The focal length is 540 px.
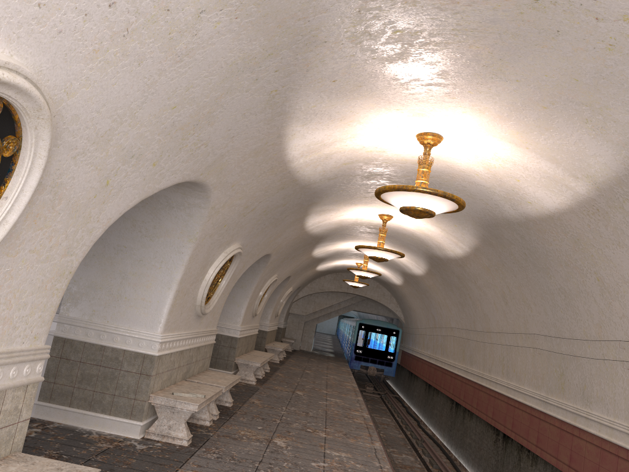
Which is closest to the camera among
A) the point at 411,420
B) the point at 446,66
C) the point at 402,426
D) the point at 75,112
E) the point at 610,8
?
the point at 75,112

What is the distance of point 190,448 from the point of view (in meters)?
6.40

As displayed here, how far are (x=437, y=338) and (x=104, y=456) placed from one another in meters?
13.5

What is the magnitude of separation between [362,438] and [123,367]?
4172mm

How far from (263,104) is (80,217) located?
175 centimetres

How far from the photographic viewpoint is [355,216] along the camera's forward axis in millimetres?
11187

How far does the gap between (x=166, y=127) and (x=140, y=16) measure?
46.9 inches

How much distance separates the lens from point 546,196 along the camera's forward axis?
6319 millimetres

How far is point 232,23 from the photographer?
3.29m

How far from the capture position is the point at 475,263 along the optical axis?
10.6 metres

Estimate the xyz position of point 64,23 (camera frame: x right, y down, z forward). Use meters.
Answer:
(-1.13, -0.96, 2.47)

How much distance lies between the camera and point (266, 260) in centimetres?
1184

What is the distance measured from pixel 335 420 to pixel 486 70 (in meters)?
7.33

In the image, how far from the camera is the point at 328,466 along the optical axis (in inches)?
267

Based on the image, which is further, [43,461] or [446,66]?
[446,66]

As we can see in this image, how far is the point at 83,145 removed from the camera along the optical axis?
326 centimetres

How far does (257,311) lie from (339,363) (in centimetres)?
976

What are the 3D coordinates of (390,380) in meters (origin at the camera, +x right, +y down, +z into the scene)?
(3.96, 7.53, 28.46)

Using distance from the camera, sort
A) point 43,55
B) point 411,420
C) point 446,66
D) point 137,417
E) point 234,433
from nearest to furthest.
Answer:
point 43,55 → point 446,66 → point 137,417 → point 234,433 → point 411,420

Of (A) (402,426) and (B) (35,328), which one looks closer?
(B) (35,328)

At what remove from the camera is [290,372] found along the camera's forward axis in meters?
16.4

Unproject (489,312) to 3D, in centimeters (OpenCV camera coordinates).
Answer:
(367, 160, 1140)

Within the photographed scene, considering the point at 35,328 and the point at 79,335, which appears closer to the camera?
the point at 35,328
